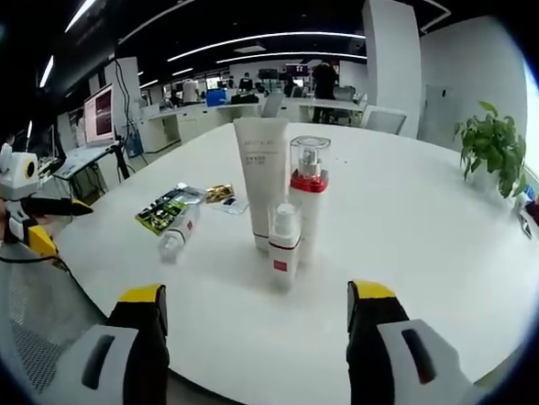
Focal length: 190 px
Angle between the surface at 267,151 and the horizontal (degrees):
85 deg
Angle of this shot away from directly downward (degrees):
56 deg
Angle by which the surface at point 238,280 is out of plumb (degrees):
90 deg
